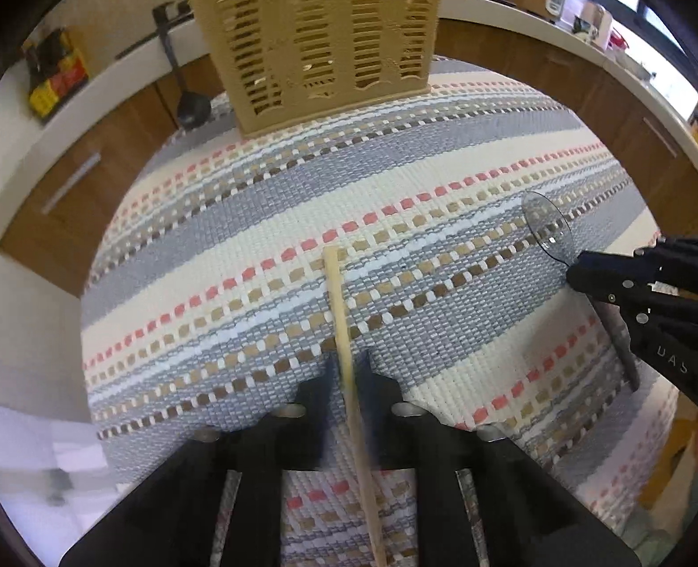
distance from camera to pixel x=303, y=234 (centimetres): 16
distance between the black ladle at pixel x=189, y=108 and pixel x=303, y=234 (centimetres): 20
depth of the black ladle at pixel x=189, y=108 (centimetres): 19
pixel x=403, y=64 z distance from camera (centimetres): 17
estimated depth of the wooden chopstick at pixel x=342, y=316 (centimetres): 14
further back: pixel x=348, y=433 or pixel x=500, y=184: pixel x=500, y=184
